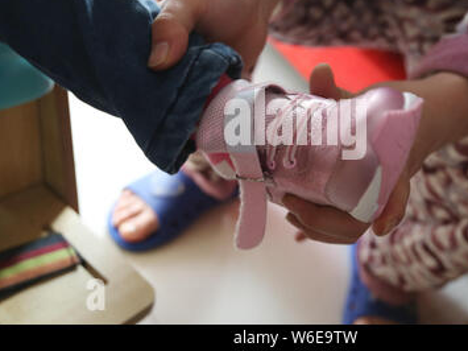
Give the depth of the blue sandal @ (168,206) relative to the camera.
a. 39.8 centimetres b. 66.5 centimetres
b. 66.5 centimetres
